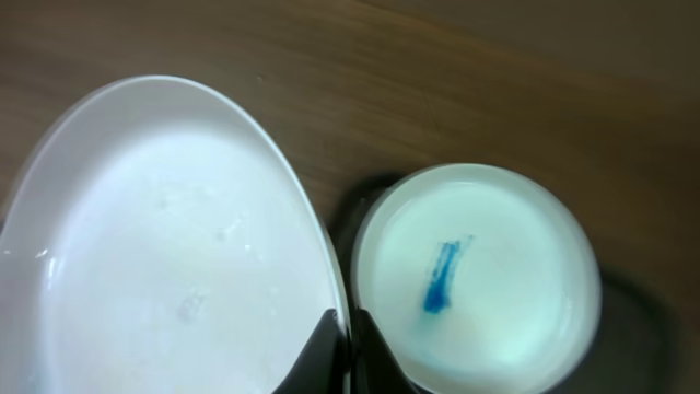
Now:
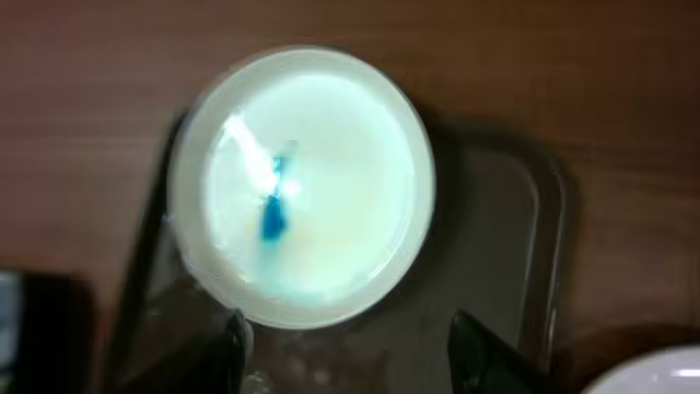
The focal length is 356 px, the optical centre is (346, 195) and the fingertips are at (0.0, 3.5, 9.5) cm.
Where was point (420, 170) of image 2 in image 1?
[576, 307]
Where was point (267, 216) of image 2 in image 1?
[433, 290]
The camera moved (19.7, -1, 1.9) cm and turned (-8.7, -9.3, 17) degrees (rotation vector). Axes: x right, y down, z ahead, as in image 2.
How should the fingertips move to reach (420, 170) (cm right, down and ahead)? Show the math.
Same point in image 1: (576, 307)
Lens distortion: small
With the camera's turn undone = (576, 307) rotated by (8.7, 9.3, -17) degrees = (679, 173)
Parallax in x = 679 - 420 = 259 px
Pixels from centre = 679 - 346 = 333 px
Depth = (focal length × move right - pixels from centre × move ahead) / parallax = (356 × 19.7 - 333 × 1.9) / 259 = (7013.2 - 632.7) / 259 = 6380.5 / 259 = 24.6 cm
Right of the camera = (x - centre x) × depth / focal length = (420 - 346) × 24.6 / 356 = 5.1 cm
Down from the camera = (y - centre y) × depth / focal length = (170 - 195) × 24.6 / 356 = -1.7 cm
Offset = (right, down, depth) - fingertips = (5.1, -1.7, 24.6) - (0.0, 3.5, 9.5) = (5.1, -5.2, 15.1) cm
Between the fingers? no
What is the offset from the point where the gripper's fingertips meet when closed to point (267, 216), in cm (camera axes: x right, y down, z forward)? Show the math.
Same point in image 1: (433, 290)
Lens distortion: small
With the camera's turn undone = (433, 290) rotated by (8.7, 9.3, -17) degrees = (511, 199)
Parallax in x = 511 - 267 = 244 px
Pixels from centre = 511 - 346 = 165 px
Depth = (focal length × move right - pixels from centre × move ahead) / parallax = (356 × 19.7 - 165 × 1.9) / 244 = (7013.2 - 313.5) / 244 = 6699.7 / 244 = 27.5 cm
Right of the camera = (x - centre x) × depth / focal length = (267 - 346) × 27.5 / 356 = -6.1 cm
Down from the camera = (y - centre y) × depth / focal length = (216 - 195) × 27.5 / 356 = 1.6 cm
Offset = (right, down, depth) - fingertips = (-6.1, 1.6, 27.5) - (0.0, 3.5, 9.5) = (-6.1, -1.9, 18.0) cm
Between the fingers? no
